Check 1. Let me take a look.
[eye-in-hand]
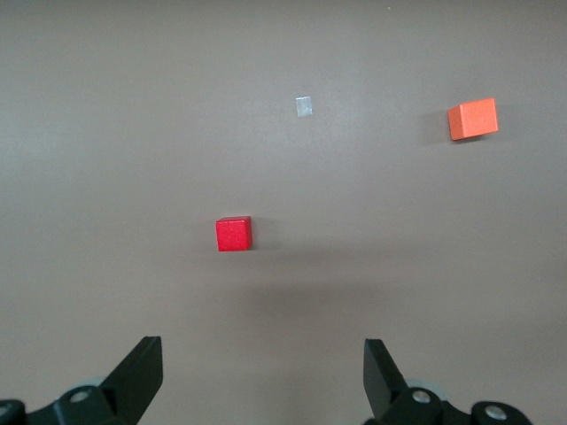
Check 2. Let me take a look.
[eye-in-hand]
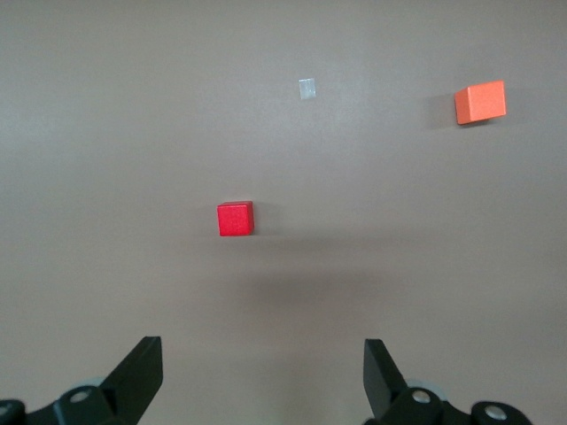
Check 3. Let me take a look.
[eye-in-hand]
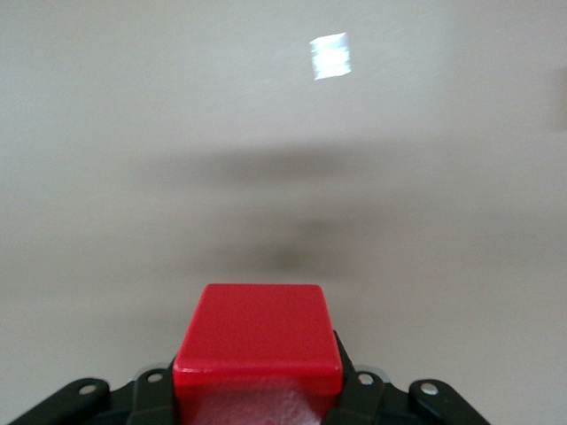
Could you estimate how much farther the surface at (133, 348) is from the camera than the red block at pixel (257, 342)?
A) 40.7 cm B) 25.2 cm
B

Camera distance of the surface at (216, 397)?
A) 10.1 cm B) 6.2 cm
A

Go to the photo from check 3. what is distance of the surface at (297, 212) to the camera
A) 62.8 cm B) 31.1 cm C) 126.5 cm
B

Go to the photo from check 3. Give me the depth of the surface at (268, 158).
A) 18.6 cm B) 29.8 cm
B

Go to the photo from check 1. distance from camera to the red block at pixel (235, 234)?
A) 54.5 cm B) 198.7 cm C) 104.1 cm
A

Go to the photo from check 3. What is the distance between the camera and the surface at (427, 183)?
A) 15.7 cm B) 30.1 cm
B

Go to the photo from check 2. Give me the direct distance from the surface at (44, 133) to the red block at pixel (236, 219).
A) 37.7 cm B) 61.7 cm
A

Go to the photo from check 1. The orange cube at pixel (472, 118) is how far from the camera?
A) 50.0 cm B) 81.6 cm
A

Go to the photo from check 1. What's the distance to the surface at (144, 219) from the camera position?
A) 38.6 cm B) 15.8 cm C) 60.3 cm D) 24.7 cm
C

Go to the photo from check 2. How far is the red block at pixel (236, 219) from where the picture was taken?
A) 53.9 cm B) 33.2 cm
A

